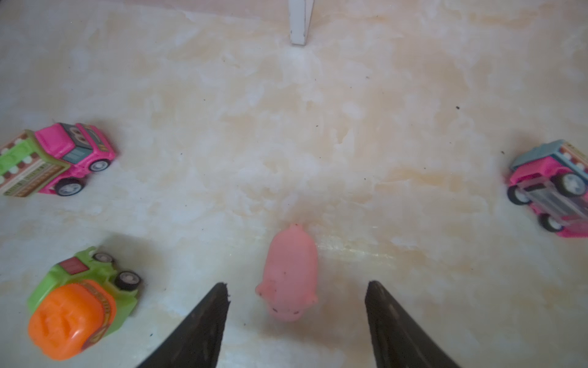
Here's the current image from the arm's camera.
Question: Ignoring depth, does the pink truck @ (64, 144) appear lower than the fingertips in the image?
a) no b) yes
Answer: a) no

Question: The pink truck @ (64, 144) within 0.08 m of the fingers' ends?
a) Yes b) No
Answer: b) No

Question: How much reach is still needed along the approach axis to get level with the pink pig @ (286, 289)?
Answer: 0.8 cm.

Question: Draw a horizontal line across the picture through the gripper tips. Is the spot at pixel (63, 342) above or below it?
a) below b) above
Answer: a) below

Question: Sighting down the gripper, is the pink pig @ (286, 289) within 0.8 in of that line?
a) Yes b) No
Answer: a) Yes

